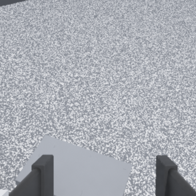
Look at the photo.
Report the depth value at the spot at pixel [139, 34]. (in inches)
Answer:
Depth: 15.8 inches.
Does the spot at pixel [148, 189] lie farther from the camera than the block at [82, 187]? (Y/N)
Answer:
Y.
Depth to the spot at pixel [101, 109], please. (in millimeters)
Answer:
The depth is 276 millimeters.
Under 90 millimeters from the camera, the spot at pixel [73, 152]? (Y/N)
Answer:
N.
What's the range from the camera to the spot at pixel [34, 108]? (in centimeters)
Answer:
Somewhere near 27.1 centimeters.
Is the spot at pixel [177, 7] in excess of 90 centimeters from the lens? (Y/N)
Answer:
N.
